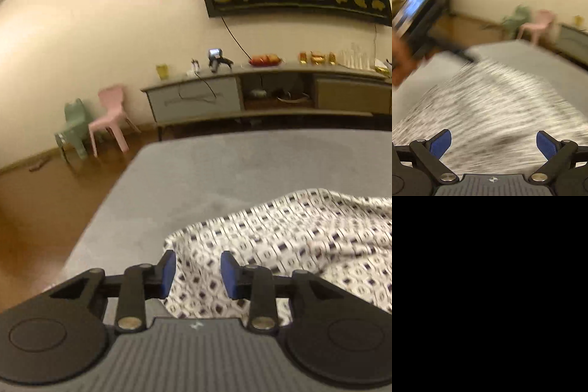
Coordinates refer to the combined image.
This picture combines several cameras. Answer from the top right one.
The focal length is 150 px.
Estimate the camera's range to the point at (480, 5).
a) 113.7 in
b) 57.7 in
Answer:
a
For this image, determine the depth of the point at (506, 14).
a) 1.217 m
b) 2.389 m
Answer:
b
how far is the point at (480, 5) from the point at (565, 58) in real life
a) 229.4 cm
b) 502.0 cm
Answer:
a
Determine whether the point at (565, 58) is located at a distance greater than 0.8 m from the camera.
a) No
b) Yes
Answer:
b
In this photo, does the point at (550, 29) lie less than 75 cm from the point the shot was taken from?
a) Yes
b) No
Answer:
b
